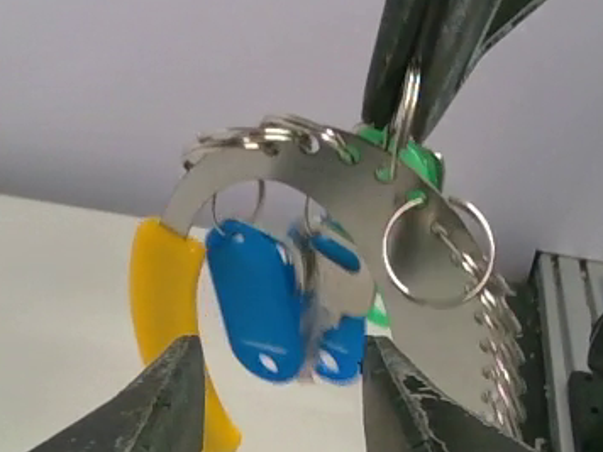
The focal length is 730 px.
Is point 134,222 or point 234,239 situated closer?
point 234,239

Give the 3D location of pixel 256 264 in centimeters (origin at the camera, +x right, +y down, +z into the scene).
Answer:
(-1.0, 0.9, 16.1)

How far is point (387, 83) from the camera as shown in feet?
0.459

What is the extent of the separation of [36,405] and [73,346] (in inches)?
2.97

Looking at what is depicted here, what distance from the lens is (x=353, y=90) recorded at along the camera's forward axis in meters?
0.769

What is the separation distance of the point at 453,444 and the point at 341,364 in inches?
2.90

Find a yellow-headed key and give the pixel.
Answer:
(165, 314)

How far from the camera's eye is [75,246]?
75.5cm

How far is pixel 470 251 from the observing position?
14.1 centimetres

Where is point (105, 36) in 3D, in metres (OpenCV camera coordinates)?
(-0.212, -0.204, 0.798)

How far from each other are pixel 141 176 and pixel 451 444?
2.654 ft

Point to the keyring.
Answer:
[271, 144]

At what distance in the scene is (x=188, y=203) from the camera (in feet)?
0.526

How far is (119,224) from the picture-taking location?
0.801m

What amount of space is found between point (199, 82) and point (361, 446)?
1.458 feet

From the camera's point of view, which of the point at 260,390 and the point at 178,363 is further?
the point at 260,390

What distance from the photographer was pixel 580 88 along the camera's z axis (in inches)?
28.29

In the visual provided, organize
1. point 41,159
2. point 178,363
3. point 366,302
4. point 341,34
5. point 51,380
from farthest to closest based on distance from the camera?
point 41,159
point 341,34
point 51,380
point 366,302
point 178,363

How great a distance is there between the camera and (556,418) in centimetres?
56.8
